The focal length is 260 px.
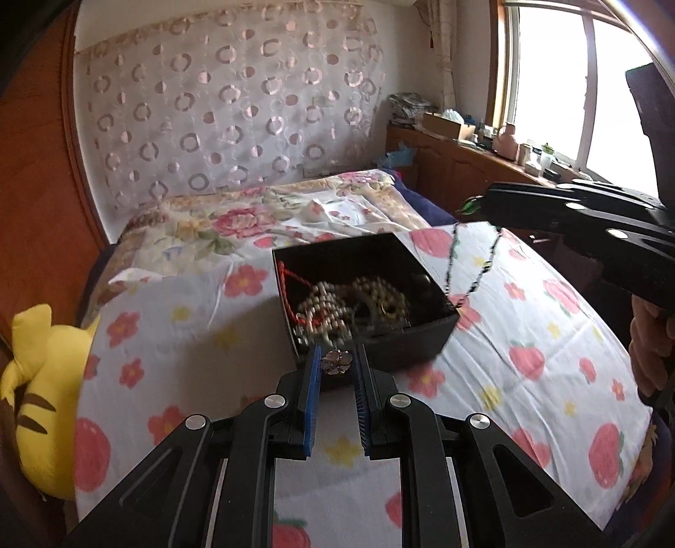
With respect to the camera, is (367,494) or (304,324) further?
(304,324)

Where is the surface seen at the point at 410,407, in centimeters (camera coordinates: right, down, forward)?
(2.3, 3.8, 7.3)

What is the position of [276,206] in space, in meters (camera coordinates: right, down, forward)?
(-0.258, -0.345, 1.060)

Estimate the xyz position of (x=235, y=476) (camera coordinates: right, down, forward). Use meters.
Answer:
(-0.024, 0.045, 0.046)

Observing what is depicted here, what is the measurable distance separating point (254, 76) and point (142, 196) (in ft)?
3.943

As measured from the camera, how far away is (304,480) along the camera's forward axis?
0.141 metres

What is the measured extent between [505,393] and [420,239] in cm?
24.8

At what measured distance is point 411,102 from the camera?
164.9 cm

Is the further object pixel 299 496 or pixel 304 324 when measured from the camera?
pixel 304 324

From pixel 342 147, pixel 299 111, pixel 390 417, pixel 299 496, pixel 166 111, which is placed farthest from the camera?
pixel 342 147

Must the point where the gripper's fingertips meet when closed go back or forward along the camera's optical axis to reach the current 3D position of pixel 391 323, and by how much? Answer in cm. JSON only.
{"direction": "forward", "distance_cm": 9.0}

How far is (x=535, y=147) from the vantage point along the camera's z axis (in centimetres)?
112.5

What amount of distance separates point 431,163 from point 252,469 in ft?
6.404

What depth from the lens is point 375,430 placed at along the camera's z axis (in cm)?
7.0

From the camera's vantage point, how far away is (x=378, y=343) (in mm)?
167

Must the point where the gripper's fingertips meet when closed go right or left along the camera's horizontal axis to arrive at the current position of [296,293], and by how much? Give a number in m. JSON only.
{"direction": "left", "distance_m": 0.040}

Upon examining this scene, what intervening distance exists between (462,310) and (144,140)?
2074 mm

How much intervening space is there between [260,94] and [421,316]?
1.918 metres

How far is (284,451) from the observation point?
6.5cm

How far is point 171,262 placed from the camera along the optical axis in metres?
0.740

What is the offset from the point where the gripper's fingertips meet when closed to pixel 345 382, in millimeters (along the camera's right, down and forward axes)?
(7, 40, 64)

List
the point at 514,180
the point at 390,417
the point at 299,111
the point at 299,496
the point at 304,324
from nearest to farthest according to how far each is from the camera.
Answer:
the point at 390,417 → the point at 299,496 → the point at 304,324 → the point at 514,180 → the point at 299,111

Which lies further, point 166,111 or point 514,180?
point 166,111

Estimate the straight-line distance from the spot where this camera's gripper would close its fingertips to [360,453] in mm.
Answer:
90

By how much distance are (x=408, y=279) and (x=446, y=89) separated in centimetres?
211.8

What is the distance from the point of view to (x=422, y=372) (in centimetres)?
20.8

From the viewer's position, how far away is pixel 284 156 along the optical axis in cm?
179.6
